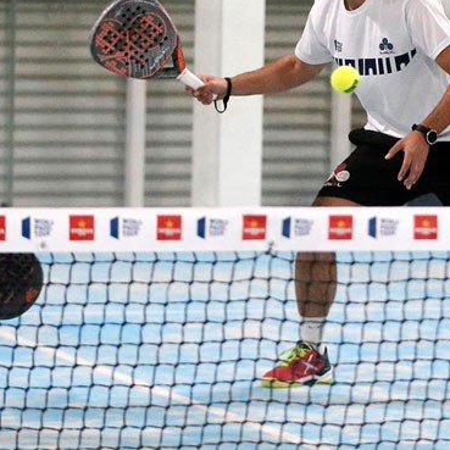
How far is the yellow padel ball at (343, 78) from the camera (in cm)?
993.0
